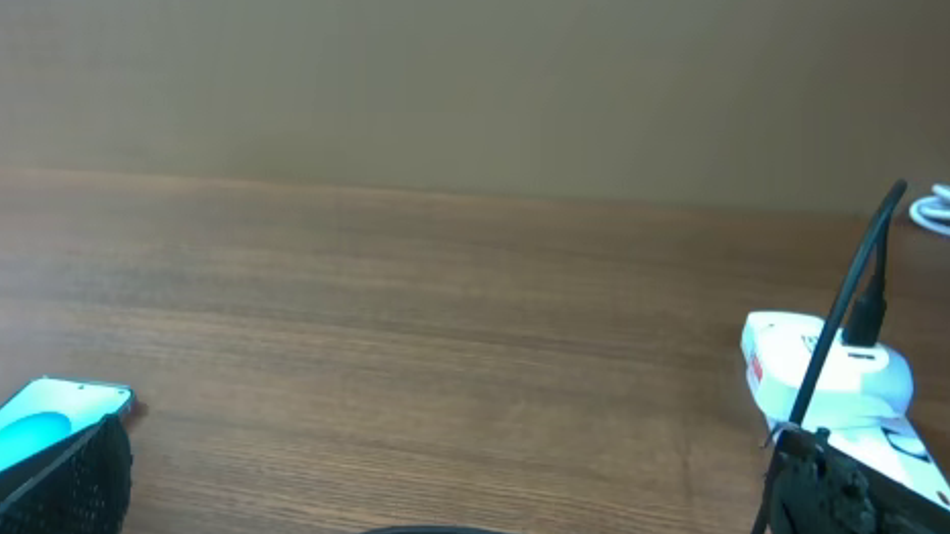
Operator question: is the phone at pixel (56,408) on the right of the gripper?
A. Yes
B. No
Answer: B
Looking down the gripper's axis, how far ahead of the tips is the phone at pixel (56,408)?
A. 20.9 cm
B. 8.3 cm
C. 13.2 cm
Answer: A
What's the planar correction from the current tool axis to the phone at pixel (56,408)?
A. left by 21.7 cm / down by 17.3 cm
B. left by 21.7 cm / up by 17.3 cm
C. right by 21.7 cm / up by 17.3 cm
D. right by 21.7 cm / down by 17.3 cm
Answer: A
